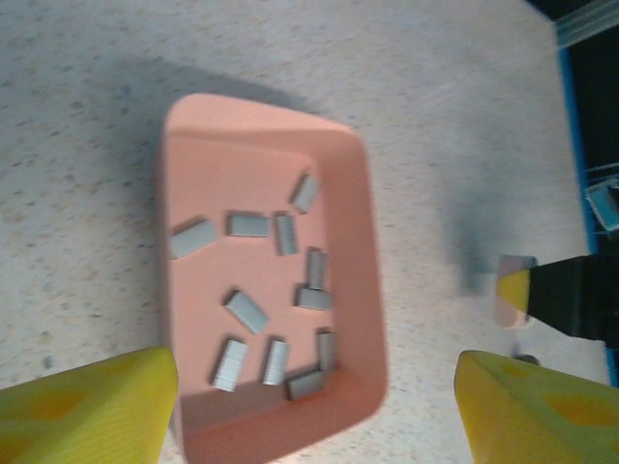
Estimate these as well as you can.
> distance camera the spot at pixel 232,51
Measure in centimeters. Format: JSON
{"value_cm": 25}
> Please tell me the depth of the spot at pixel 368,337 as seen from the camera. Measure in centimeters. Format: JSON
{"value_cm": 24}
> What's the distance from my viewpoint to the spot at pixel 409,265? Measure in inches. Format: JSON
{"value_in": 13}
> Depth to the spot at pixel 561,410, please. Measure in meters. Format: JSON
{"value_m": 0.07}
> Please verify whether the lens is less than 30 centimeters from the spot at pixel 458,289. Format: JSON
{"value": false}
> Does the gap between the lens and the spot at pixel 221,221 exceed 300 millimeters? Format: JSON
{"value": false}
